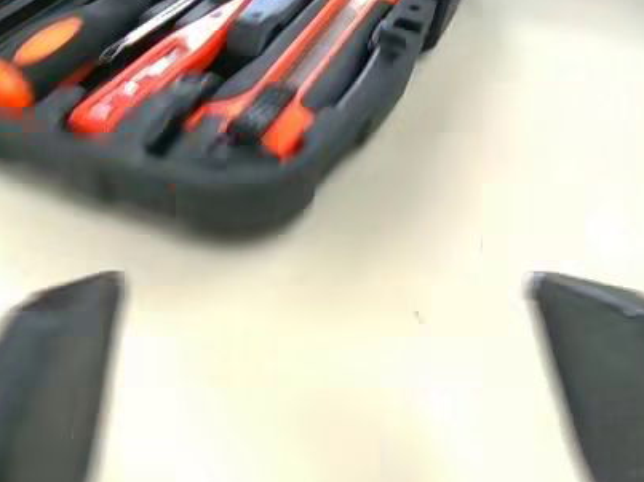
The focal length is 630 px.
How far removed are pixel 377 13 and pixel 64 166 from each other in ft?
0.452

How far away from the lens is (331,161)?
0.669 ft

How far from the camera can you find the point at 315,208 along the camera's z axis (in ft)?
0.716

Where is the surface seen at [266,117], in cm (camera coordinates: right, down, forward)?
(-1.8, -3.9, 19.9)

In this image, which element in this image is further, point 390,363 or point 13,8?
point 13,8

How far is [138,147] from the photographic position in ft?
0.622

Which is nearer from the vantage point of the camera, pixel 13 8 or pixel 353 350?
pixel 353 350

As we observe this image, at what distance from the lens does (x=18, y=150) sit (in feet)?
0.655

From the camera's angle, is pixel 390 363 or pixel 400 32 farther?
pixel 400 32

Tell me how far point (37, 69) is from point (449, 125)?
154 millimetres

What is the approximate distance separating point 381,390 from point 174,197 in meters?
0.084

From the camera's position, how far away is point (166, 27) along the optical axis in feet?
0.817

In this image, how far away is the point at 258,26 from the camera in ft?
0.786

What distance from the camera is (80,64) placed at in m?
0.224

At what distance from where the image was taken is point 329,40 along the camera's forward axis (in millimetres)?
243

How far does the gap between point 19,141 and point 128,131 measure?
0.035m

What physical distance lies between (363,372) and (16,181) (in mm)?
140

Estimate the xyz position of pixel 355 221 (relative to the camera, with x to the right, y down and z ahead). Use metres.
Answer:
(0.011, -0.007, 0.215)

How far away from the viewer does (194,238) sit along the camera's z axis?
0.676 ft

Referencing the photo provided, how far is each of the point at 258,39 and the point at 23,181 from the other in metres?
0.100

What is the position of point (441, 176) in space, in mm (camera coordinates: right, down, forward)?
(43, -23, 234)
